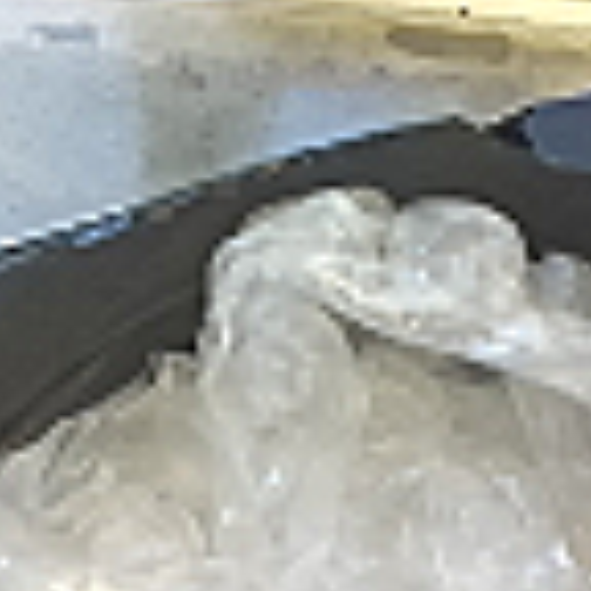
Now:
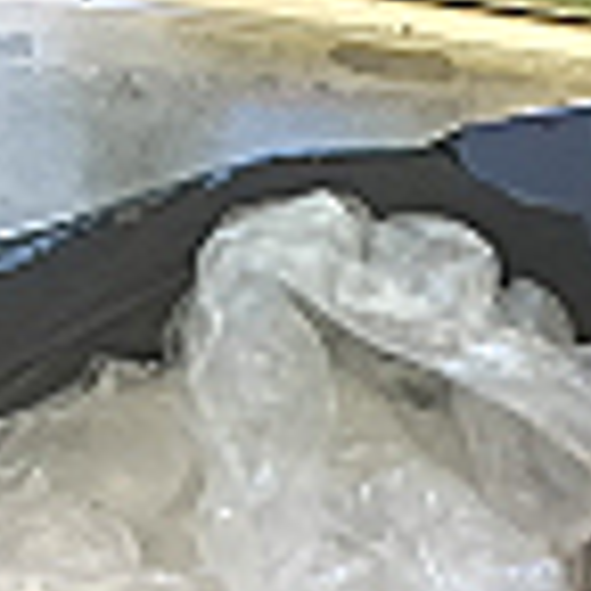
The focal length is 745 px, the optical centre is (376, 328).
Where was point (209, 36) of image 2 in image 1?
[266, 22]
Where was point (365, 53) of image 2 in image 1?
[422, 36]
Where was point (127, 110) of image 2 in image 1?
[187, 97]
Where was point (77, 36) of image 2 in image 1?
[140, 26]
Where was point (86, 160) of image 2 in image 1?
[149, 147]
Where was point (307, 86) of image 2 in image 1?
[365, 69]
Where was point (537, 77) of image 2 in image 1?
out of view
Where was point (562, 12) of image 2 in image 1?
out of view
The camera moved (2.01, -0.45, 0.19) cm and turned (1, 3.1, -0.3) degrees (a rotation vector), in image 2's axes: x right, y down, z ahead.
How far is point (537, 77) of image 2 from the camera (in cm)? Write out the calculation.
In image 1: out of view, so can't triangulate
Estimated depth ≈ 97.3 cm
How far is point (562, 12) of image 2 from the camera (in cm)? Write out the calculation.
In image 1: out of view, so can't triangulate
Estimated depth ≈ 102.8 cm
